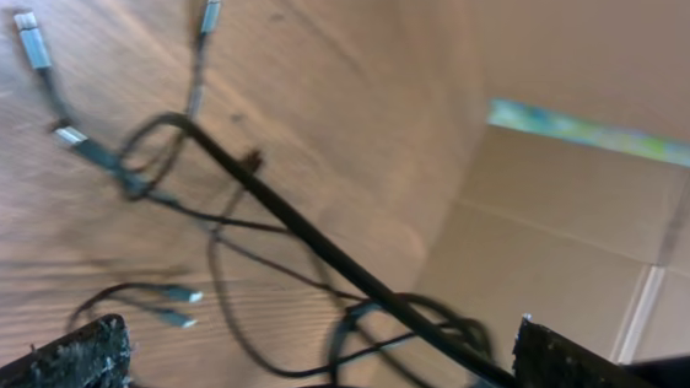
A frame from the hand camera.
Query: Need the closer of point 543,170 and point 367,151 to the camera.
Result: Point 367,151
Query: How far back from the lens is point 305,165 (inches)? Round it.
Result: 18 inches
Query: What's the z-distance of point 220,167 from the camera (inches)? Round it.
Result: 14 inches
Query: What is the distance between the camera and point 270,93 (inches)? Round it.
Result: 15 inches
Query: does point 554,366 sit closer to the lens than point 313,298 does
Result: Yes
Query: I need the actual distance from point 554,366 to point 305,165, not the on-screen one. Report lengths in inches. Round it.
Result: 15 inches
